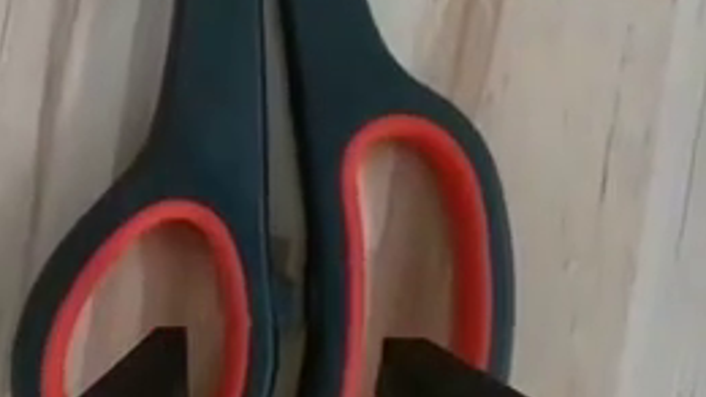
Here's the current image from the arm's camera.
**Question:** What depth would a depth sensor at the camera report for point [183, 77]? Roughly is fine. Say it as you would aloud.
**Answer:** thirteen centimetres

**Question:** What distance is point [479, 335] from the camera at? Roughly is fine. Say it as you would aloud.
**Answer:** fourteen centimetres

**Question:** Could you tell me how far apart point [77, 63] and point [479, 335] really are? Roughly is fine. Say it as you would aloud.
**Answer:** seven centimetres

**Question:** depth from camera for point [202, 129]
Roughly is fine. Say it as you would aloud.
**Answer:** thirteen centimetres

**Question:** Range to point [77, 63]? Roughly is fine. Say it as you would aloud.
**Answer:** thirteen centimetres

**Question:** Point [139, 112] — depth? Roughly is fine. Say it as you would aloud.
**Answer:** thirteen centimetres

**Question:** Give the 3D distance separating point [139, 112] and point [202, 129]. Roughly is fine. Say it as you would aloud.
**Answer:** one centimetre

**Question:** Estimate how far from the lens point [134, 205] is. Roughly is fine. Say it as you would aloud.
**Answer:** thirteen centimetres

